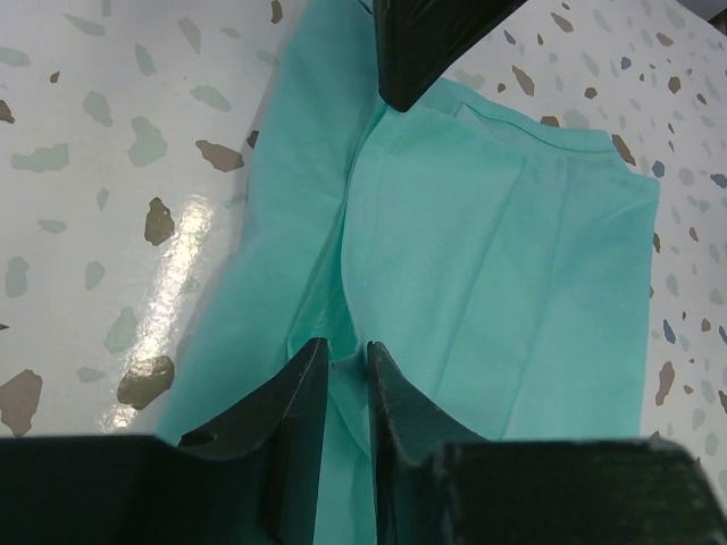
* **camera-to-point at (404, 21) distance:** 163 mm
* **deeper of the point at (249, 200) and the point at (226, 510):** the point at (249, 200)
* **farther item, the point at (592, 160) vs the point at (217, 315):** the point at (592, 160)
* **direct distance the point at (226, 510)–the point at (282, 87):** 187 mm
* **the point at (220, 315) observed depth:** 169 mm
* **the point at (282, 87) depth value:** 198 mm
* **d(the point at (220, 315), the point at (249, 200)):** 47 mm
